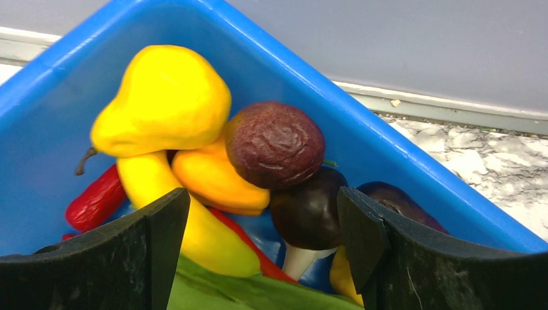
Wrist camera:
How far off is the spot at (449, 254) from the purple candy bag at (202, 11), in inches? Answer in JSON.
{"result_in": null}

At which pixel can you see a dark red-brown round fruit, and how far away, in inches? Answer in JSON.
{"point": [274, 144], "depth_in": 6.4}

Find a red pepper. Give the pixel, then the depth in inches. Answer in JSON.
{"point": [96, 199], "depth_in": 8.7}

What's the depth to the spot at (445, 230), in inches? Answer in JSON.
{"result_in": 6.9}

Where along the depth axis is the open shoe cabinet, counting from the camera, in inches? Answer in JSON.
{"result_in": null}

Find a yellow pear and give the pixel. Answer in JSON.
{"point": [163, 103]}

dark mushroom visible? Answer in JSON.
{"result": true}

